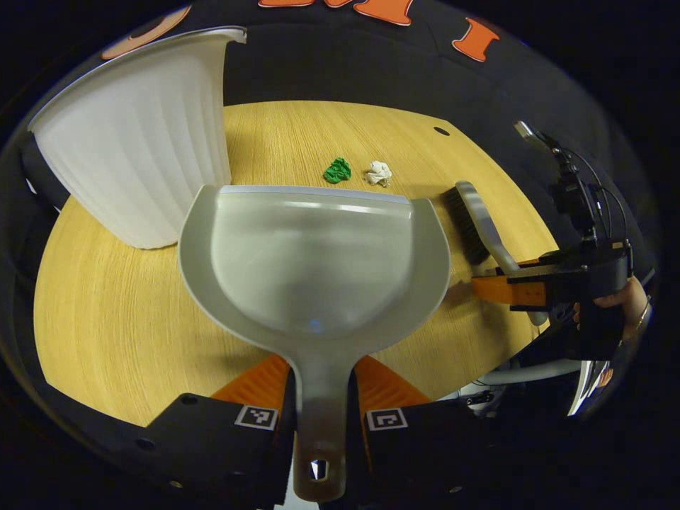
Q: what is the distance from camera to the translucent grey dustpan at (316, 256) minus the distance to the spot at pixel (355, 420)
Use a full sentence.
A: The extra depth of the translucent grey dustpan at (316, 256) over the spot at pixel (355, 420) is 106 mm.
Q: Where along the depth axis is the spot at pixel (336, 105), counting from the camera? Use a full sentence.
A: The range from the camera to the spot at pixel (336, 105) is 441 mm.
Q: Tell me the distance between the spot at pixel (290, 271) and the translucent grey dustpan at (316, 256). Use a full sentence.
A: The spot at pixel (290, 271) and the translucent grey dustpan at (316, 256) sit about 24 mm from each other.
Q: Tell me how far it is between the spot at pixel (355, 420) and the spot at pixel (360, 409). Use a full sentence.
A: The vector from the spot at pixel (355, 420) to the spot at pixel (360, 409) has a length of 7 mm.
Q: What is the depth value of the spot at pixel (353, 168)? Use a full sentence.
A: The spot at pixel (353, 168) appears at a camera distance of 327 mm.
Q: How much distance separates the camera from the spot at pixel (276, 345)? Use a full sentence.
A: From the lens, the spot at pixel (276, 345) is about 117 mm away.
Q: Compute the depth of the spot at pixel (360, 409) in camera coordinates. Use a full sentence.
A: Seen from the camera, the spot at pixel (360, 409) lies at a depth of 73 mm.
